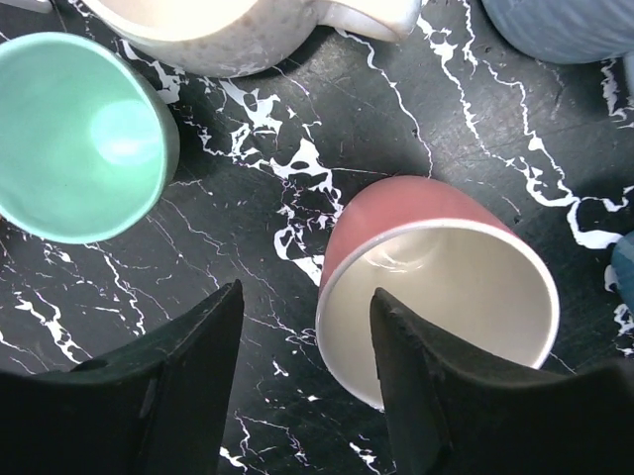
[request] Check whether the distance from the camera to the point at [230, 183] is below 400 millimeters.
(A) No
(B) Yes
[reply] B
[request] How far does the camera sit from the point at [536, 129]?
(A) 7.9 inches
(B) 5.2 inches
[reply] A
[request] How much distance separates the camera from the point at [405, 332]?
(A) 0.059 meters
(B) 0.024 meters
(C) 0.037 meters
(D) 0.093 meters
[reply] D
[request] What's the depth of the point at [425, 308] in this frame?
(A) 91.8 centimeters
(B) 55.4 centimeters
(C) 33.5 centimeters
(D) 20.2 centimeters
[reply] D
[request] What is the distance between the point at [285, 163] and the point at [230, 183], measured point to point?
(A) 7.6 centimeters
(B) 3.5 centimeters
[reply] B
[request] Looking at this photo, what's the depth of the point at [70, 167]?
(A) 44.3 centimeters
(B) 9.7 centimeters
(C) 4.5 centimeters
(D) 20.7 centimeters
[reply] D
